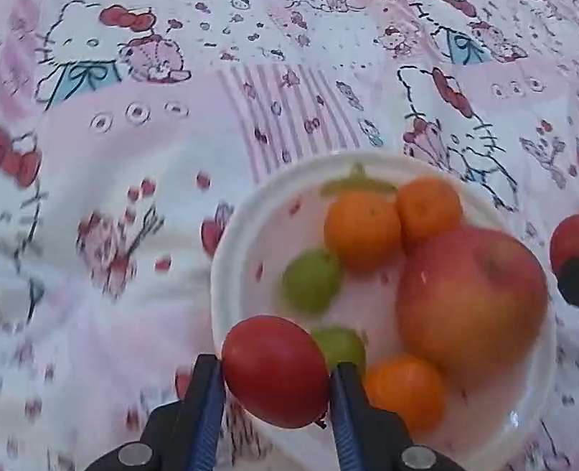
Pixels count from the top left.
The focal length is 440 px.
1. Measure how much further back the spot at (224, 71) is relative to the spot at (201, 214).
roughly 5.0 cm
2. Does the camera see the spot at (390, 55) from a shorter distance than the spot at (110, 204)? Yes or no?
no
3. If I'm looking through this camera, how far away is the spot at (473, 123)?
roughly 31.4 cm
